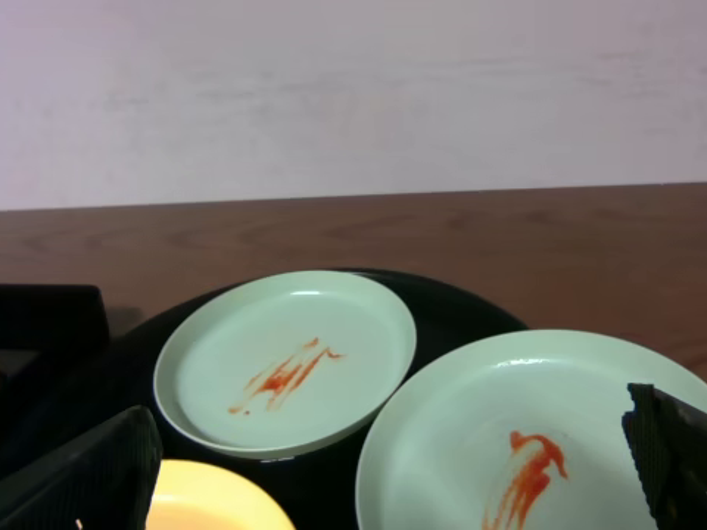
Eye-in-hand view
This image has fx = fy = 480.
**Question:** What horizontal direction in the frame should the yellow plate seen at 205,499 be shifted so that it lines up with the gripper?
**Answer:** Right.

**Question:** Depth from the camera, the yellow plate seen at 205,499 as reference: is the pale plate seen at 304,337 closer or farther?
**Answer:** Farther.

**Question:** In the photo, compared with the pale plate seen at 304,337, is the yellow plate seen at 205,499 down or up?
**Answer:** Down.

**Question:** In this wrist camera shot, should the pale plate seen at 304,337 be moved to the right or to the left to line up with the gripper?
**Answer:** Right.

